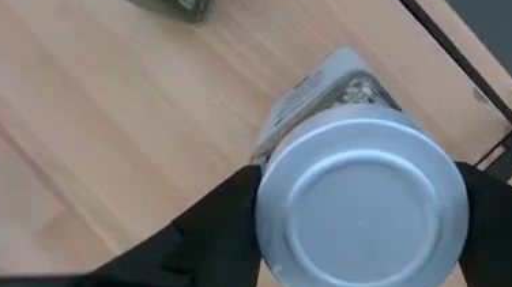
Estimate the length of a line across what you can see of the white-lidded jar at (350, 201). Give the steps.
Actual size ≈ 4.2 cm
Edge pixels: (272, 272), (425, 134)
Size in the image = √((425 − 272)² + (272 − 134)²) = 206 px
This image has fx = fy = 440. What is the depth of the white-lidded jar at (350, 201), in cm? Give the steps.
Depth = focal length × actual size ÷ size in the image = 440 × 4.2 ÷ 206 = 9.0 cm
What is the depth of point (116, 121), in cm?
22.7
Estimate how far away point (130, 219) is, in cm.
22.8
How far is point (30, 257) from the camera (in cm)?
37.9
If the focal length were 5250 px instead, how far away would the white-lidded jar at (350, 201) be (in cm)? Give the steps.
Depth = focal length × actual size ÷ size in the image = 5250 × 4.2 ÷ 206 = 107.0 cm
